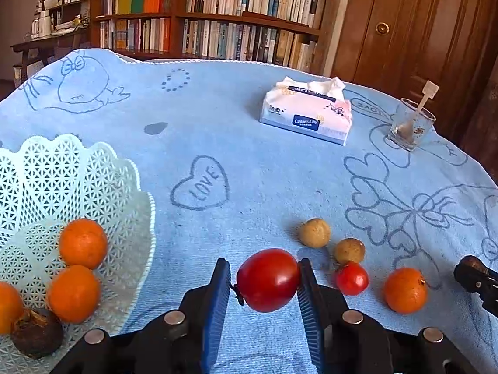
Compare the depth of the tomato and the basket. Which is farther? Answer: basket
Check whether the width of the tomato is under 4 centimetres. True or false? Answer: true
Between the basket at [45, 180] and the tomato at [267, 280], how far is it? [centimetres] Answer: 23.3
